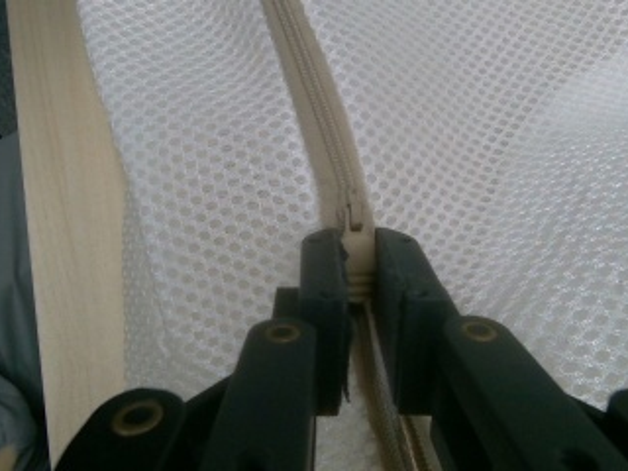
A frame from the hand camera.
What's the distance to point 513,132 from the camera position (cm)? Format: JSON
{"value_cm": 14.3}
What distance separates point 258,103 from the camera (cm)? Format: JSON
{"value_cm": 12.4}
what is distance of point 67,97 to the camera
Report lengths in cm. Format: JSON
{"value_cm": 18.7}
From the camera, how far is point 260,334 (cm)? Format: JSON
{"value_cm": 6.8}
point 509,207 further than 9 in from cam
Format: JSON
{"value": false}
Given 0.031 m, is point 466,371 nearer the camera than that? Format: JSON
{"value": false}
